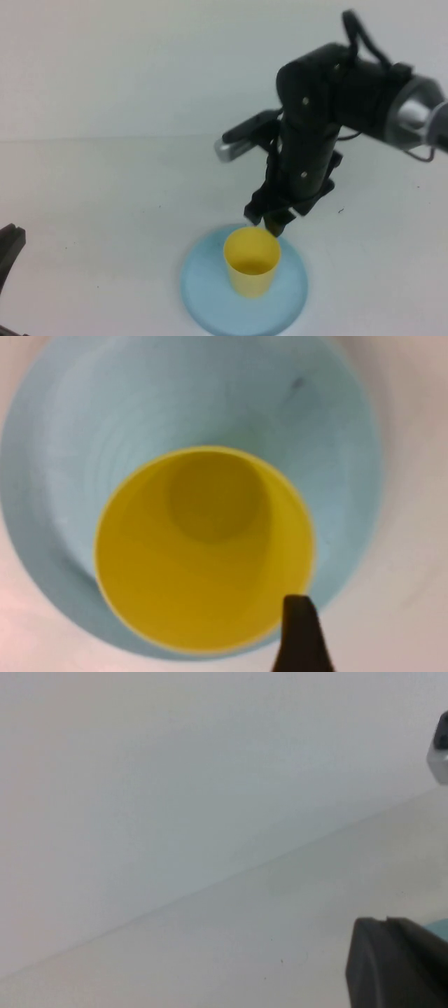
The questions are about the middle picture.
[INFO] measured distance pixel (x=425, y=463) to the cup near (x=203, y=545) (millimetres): 128
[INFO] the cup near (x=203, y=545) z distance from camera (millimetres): 239
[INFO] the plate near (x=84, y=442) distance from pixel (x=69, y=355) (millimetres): 44
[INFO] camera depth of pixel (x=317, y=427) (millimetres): 222
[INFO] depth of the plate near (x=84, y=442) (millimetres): 229
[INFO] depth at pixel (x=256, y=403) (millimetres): 219
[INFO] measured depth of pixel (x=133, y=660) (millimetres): 278
